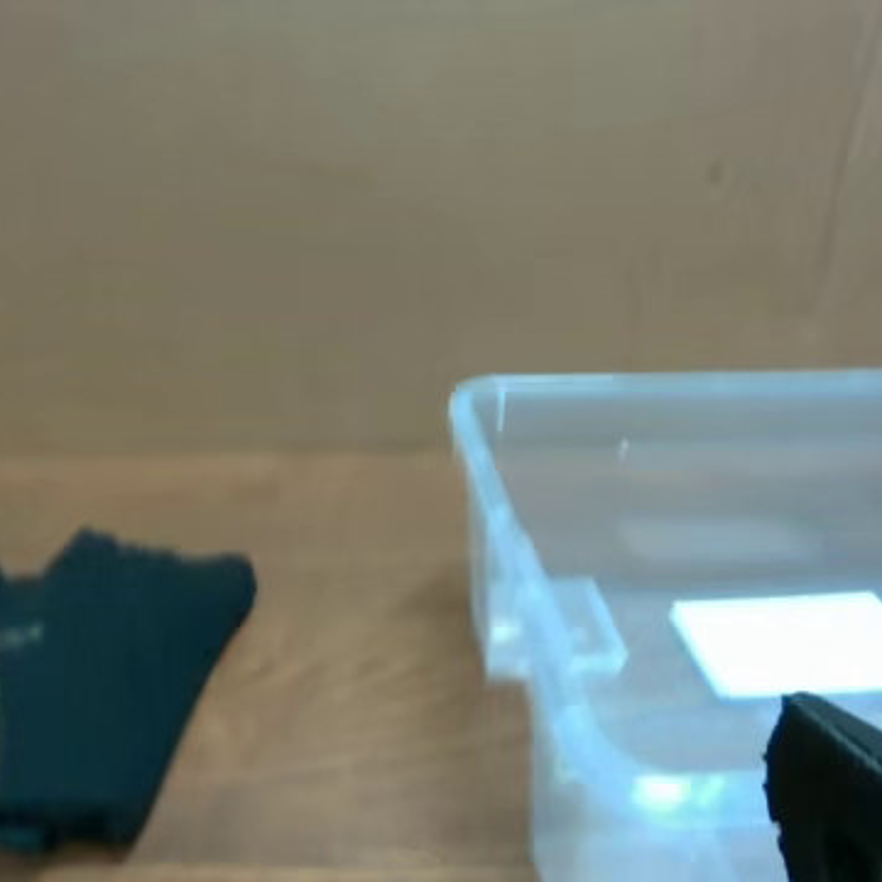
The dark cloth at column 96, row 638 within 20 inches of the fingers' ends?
Yep.
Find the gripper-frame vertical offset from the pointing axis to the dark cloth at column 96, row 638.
7.3 inches down.
